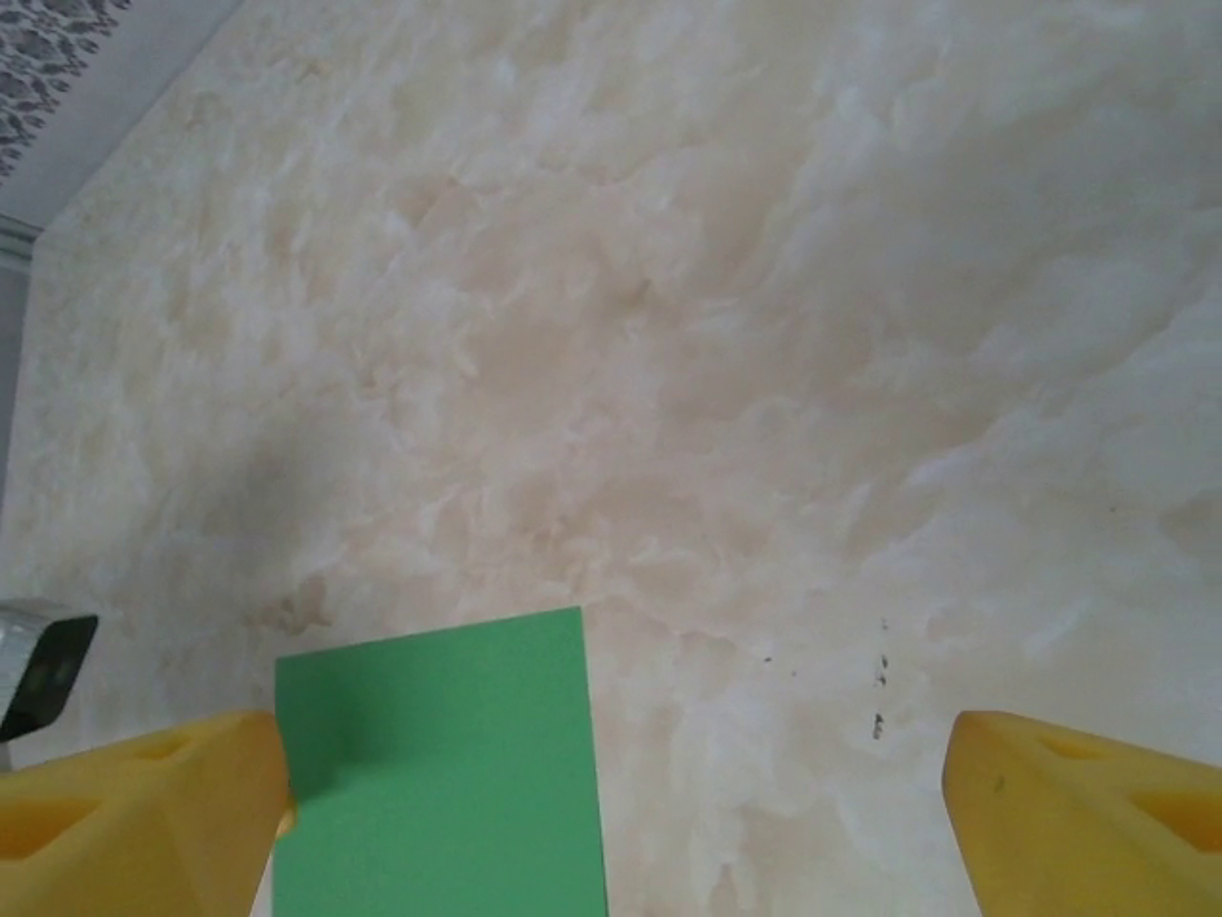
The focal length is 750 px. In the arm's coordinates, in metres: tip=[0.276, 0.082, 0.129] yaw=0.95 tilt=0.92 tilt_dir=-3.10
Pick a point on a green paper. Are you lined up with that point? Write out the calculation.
Green paper: pixel (440, 746)
Spot straight below the gripper: (916, 694)
Gap right in the image ≈ -0.178 m
Gap up in the image ≈ -0.026 m
Image right, in the arm's axes = (cos(yaw), sin(yaw)) = (cos(0.95), sin(0.95)) = (0.582, 0.813)
Image up, in the arm's axes = (-sin(yaw), cos(yaw)) = (-0.813, 0.582)
Move = gap right × image right + gap up × image up = -0.178 × (0.582, 0.813) + (-0.026) × (-0.813, 0.582) = (-0.082, -0.160) m
Goal = tip + move = (0.276, 0.082) + (-0.082, -0.160) = (0.194, -0.078) m
Length of the move = √((-0.082)² + (-0.160)²) = 0.180 m
Lined up (within 0.02 m)? 0.180 ≥ 0.02, so no
